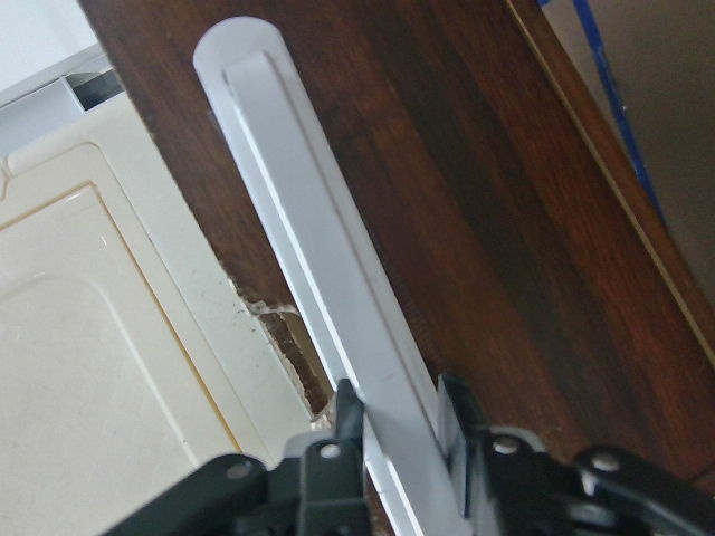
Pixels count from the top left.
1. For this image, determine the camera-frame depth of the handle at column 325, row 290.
About 14.8 centimetres from the camera.
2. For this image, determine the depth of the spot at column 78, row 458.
About 25.9 centimetres from the camera.
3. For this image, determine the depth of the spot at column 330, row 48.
About 26.5 centimetres from the camera.
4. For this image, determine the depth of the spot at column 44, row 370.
About 25.8 centimetres from the camera.
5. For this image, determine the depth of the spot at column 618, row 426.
About 26.8 centimetres from the camera.
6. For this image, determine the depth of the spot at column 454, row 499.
About 14.7 centimetres from the camera.
